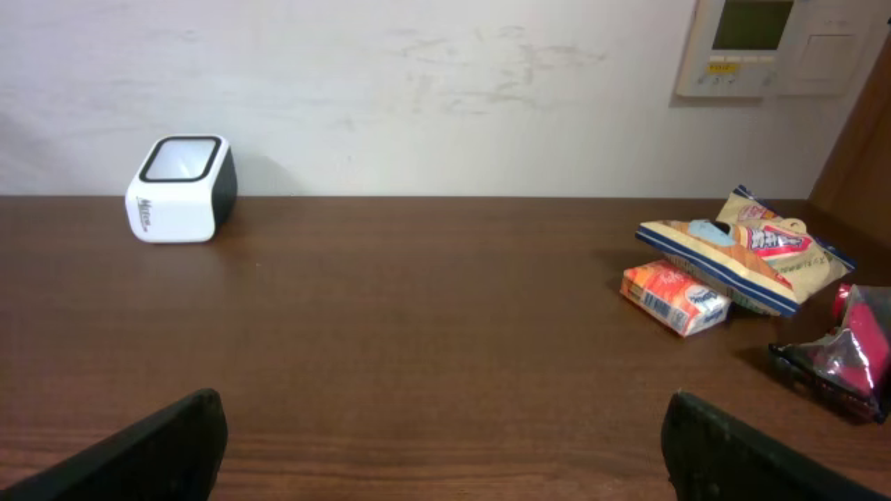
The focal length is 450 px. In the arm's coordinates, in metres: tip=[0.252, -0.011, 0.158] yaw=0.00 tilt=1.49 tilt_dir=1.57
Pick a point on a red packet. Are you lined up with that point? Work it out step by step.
Red packet: at (851, 356)
Going straight down, the gripper lands: below the picture
Error right in the picture ≈ 0.300 m
Error up in the picture ≈ 0.186 m
Picture right, in the arm's axes = (cos(yaw), sin(yaw)) = (cos(0.00), sin(0.00)) = (1.000, 0.000)
Picture up, in the arm's axes = (-sin(yaw), cos(yaw)) = (0.000, 1.000)
Move = error right × picture right + error up × picture up = 0.300 × (1.000, 0.000) + 0.186 × (0.000, 1.000) = (0.300, 0.186) m
Target = tip + move = (0.252, -0.011) + (0.300, 0.186) = (0.552, 0.175) m
Length of the move = √(0.300² + 0.186²) = 0.353 m
Lined up (within 0.02 m)? 0.353 ≥ 0.02, so no
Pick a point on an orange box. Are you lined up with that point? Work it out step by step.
Orange box: at (675, 299)
Going straight down, the gripper lands: below the picture
Error right in the picture ≈ 0.198 m
Error up in the picture ≈ 0.249 m
Picture right, in the arm's axes = (cos(yaw), sin(yaw)) = (cos(0.00), sin(0.00)) = (1.000, 0.000)
Picture up, in the arm's axes = (-sin(yaw), cos(yaw)) = (0.000, 1.000)
Move = error right × picture right + error up × picture up = 0.198 × (1.000, 0.000) + 0.249 × (0.000, 1.000) = (0.198, 0.249) m
Target = tip + move = (0.252, -0.011) + (0.198, 0.249) = (0.450, 0.238) m
Length of the move = √(0.198² + 0.249²) = 0.318 m
Lined up (within 0.02 m)? 0.318 ≥ 0.02, so no
